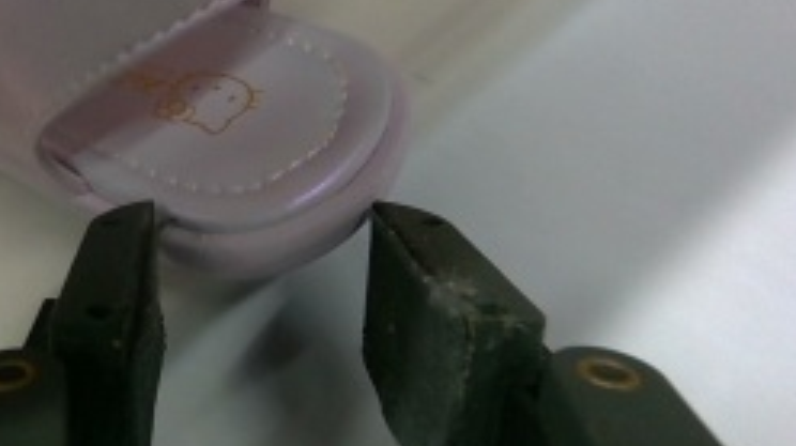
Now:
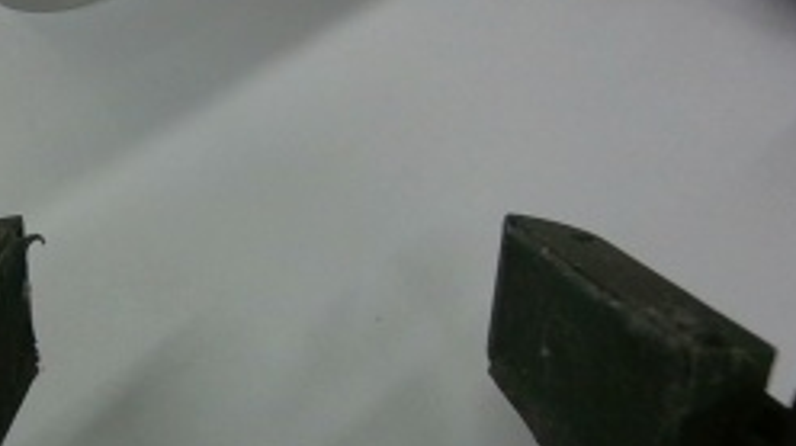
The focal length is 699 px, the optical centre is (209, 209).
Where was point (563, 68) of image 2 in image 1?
out of view
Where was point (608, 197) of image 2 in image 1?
out of view
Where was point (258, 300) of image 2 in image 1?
out of view
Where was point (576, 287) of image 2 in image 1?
on the gripper
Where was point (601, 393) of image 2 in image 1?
on the gripper
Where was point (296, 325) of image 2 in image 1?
out of view
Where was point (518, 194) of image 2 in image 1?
out of view
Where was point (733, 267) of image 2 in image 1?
out of view
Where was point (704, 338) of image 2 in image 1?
on the gripper
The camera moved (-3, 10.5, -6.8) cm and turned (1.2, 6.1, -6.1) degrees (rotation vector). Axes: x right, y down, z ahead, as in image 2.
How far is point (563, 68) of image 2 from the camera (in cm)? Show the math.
Match in image 1: out of view, so can't triangulate
Depth by eye ~ 15.8 cm
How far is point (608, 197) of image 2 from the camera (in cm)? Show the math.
Match in image 1: out of view, so can't triangulate
Depth by eye ~ 13.7 cm
